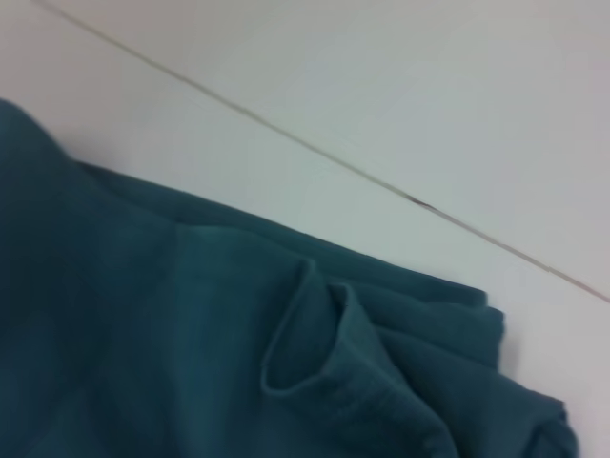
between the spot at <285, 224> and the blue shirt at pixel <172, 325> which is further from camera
The spot at <285, 224>, I'd say.
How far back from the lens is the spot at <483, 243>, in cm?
Somewhere near 30.0 centimeters.
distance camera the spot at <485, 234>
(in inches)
Approximately 12.0 inches.
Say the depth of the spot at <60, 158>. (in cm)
24.1 centimeters, roughly.
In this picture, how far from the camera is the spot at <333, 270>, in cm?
That's 26.7 centimeters.
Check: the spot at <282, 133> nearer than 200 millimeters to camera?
No.
